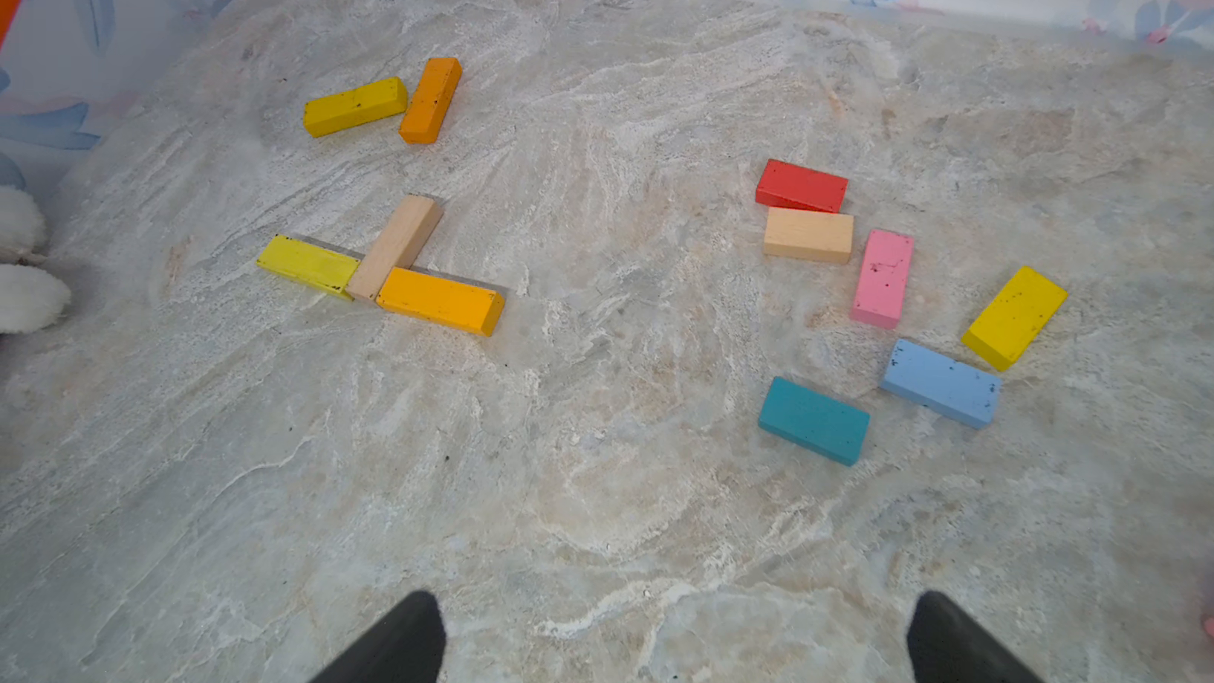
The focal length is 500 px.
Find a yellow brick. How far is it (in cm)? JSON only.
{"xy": [308, 265], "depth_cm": 38.6}
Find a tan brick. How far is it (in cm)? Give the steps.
Location: (397, 247)
Edge pixels: (364, 298), (429, 197)
Apparent size = √((429 - 364)² + (298 - 197)²) = 120 px
Actual size ≈ 8.8 cm
Distance = focal length × actual size / apparent size = 500 × 8.8 / 120 = 36.7 cm
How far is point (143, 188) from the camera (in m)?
0.464
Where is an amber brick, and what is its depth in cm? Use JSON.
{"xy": [440, 300], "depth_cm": 35.8}
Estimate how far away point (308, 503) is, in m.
0.325
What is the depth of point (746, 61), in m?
0.444
